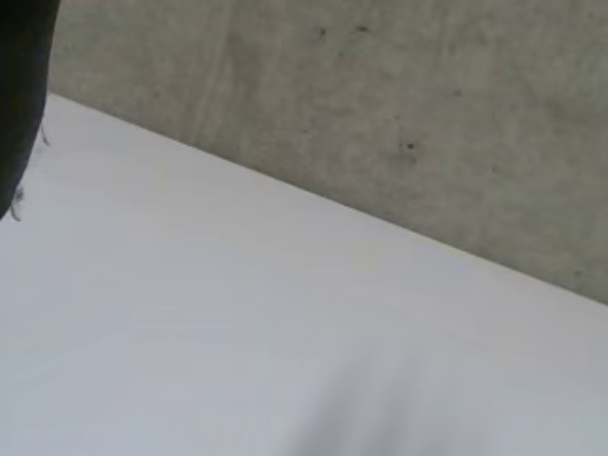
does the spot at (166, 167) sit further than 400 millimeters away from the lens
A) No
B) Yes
B) Yes
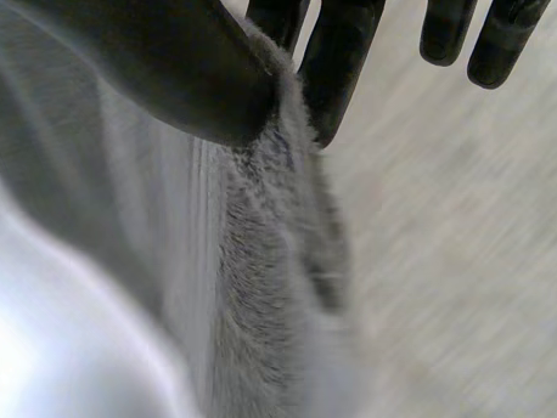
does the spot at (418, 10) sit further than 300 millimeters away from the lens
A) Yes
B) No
A) Yes
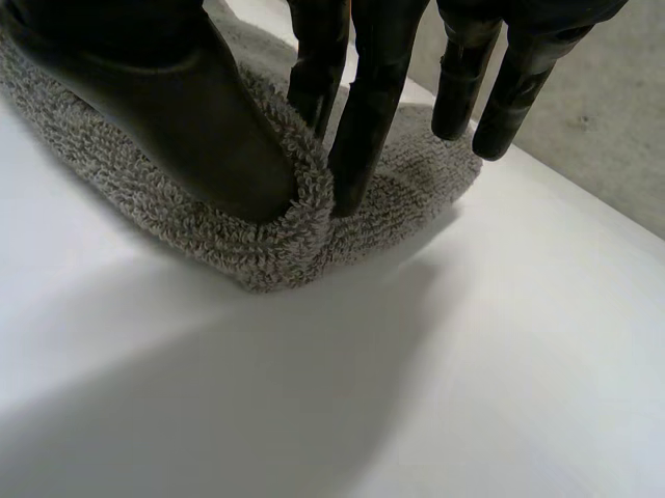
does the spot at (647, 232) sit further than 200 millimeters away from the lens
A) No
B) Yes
B) Yes
